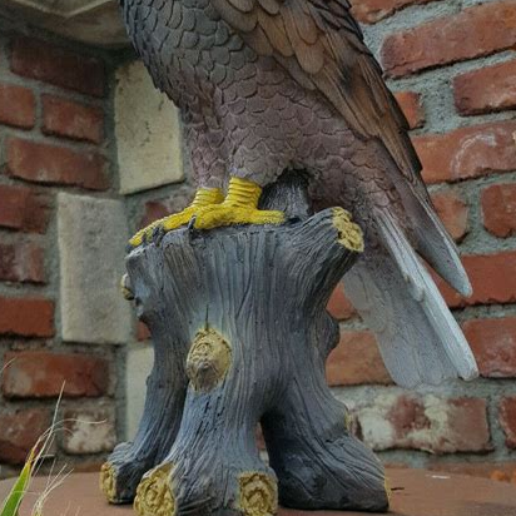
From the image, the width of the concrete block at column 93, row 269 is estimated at 0.3 feet.
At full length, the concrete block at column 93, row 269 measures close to 0.7 feet.
